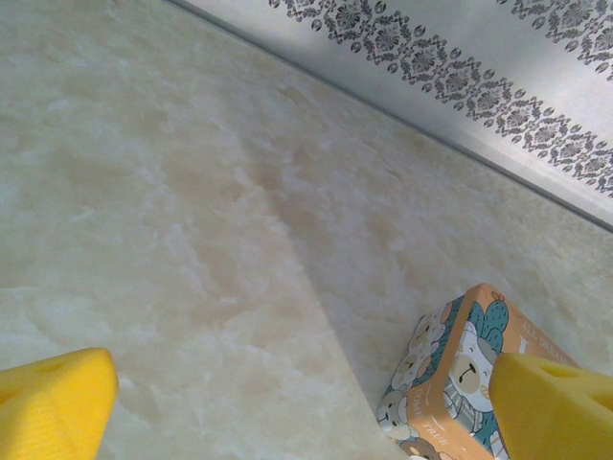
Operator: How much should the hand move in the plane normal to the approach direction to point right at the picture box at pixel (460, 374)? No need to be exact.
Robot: Right by 102 millimeters, down by 116 millimeters.
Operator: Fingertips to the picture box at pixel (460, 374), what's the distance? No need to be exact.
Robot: 189 millimeters.
